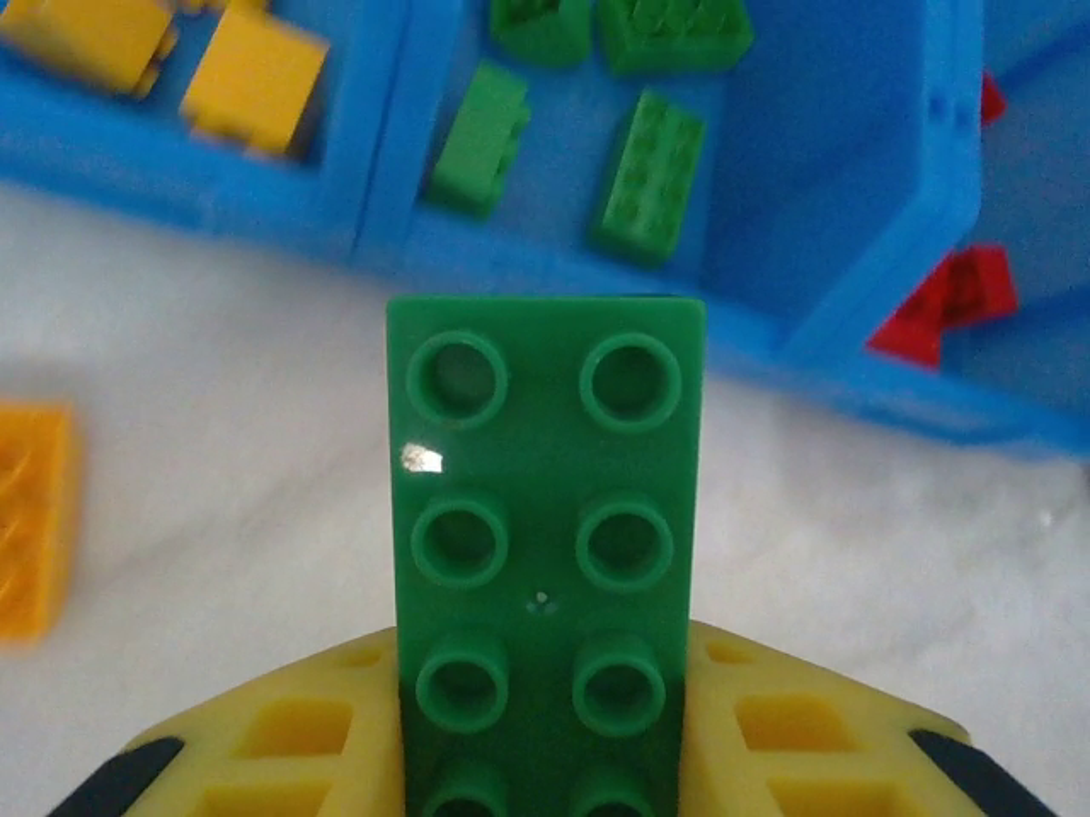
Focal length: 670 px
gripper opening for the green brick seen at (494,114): 2.3 cm
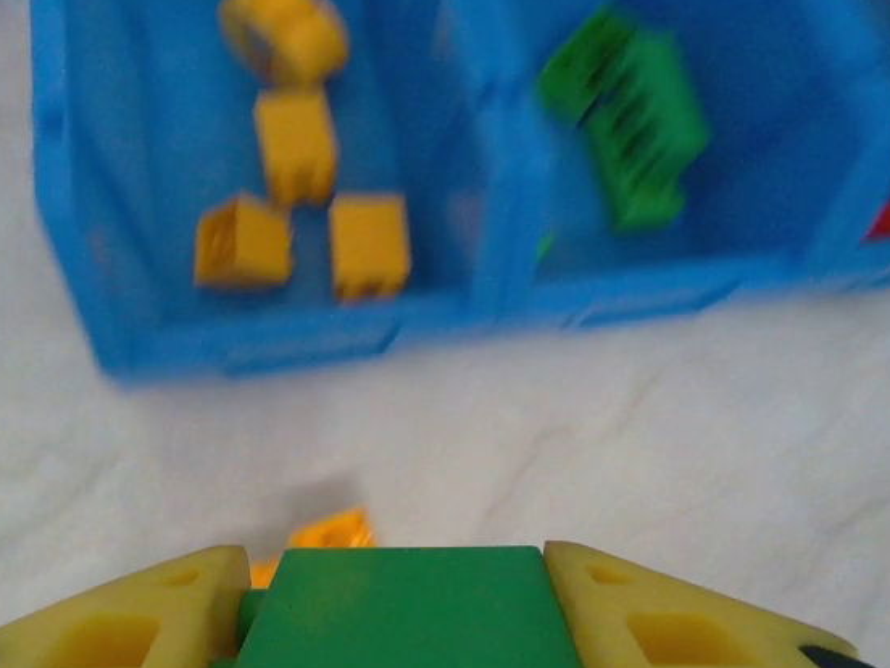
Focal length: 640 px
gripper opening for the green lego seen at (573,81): 2.8 cm
